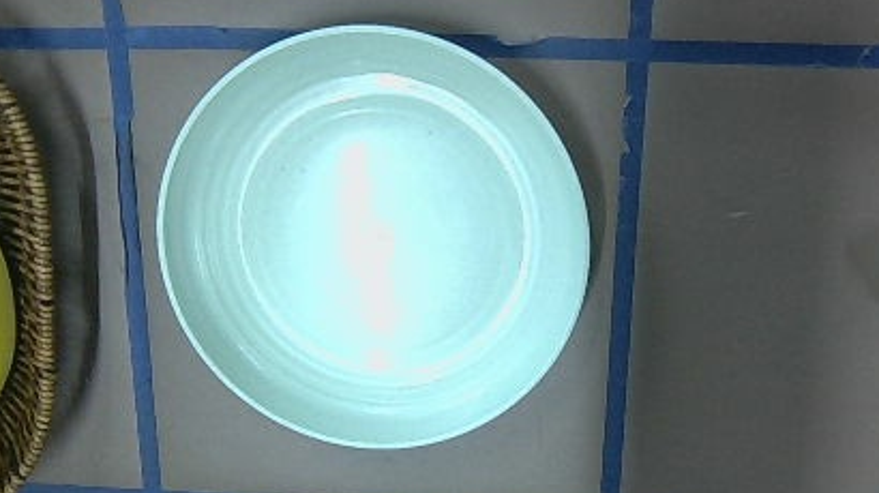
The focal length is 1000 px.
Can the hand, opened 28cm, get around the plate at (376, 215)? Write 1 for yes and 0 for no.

1

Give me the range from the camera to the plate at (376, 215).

Its depth is about 46.8cm.

